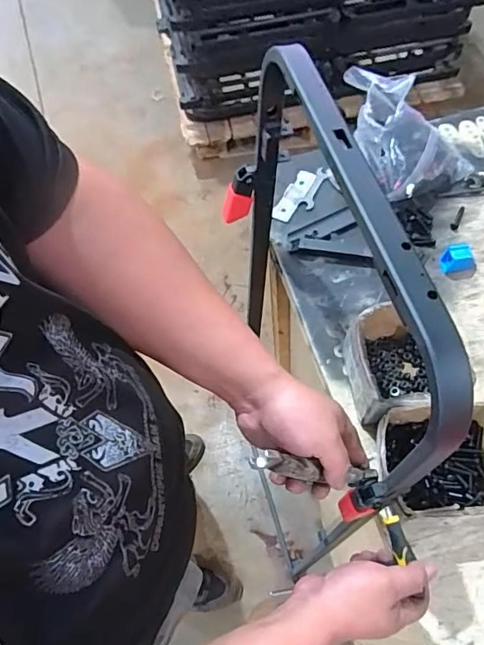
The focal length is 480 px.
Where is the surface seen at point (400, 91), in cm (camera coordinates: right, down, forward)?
(26.3, -36.3, 85.6)

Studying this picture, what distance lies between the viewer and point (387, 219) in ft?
1.384

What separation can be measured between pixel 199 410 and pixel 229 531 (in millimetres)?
383

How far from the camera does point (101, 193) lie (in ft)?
1.271

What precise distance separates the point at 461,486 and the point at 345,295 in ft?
1.115

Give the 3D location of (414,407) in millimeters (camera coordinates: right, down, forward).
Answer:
(216, 111, 576)

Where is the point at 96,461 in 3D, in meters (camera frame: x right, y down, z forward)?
(-0.091, 0.089, 0.293)

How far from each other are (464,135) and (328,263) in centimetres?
39.9

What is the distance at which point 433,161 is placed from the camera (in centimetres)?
84.9

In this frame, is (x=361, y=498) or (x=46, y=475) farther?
(x=361, y=498)

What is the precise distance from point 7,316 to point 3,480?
8.5 cm

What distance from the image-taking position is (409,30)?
77.59 inches

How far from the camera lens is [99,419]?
308 millimetres

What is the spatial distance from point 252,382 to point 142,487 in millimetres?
131

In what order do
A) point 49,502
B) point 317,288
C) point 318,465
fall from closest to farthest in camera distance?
1. point 49,502
2. point 318,465
3. point 317,288

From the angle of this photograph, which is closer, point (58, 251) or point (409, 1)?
point (58, 251)

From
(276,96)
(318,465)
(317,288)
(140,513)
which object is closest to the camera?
(140,513)

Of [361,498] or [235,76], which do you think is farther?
[235,76]

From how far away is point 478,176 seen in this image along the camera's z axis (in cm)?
88.3

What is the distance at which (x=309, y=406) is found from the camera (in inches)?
15.59

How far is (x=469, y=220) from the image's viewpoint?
0.843m

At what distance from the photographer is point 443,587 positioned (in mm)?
529

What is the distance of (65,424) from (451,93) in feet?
7.599
